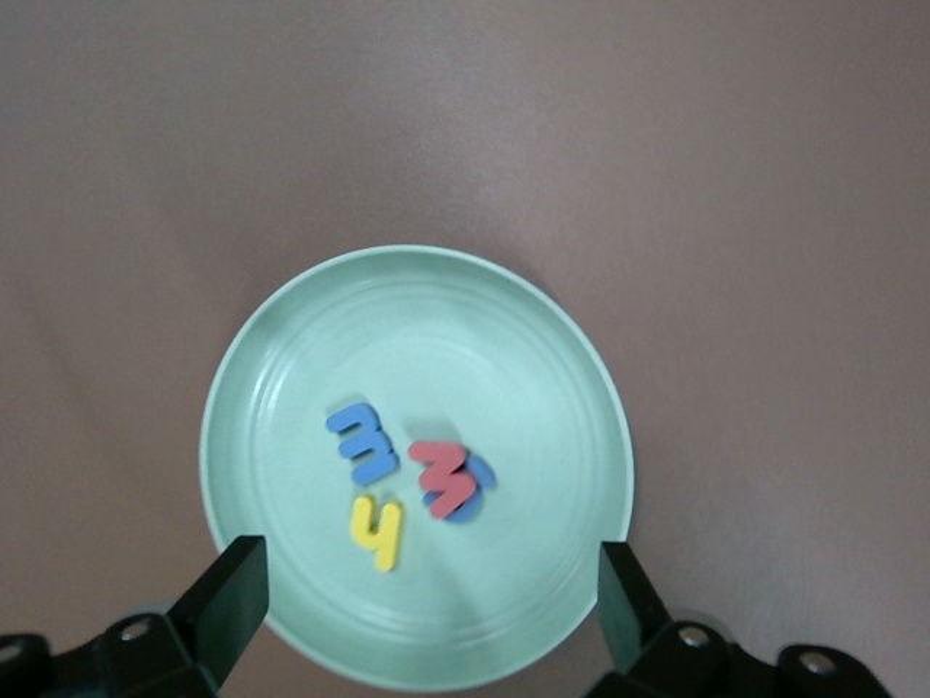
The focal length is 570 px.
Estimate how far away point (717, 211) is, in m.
0.25
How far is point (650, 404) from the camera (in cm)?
25.6
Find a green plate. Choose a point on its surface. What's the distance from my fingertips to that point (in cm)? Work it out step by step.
Where the fingertips would meet: at (434, 568), depth ≈ 16.4 cm
Green plate: at (433, 335), depth ≈ 26.8 cm
Ahead = object depth − fingertip depth = 26.8 − 16.4 = 10.4 cm
Right of the fingertips ≈ -0.7 cm
Down from the fingertips ≈ -7.2 cm
Total distance = √(ahead² + right² + down²) = √(10.4² + (-0.7)² + (-7.2)²) = 12.7 cm
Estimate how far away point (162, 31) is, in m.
0.29
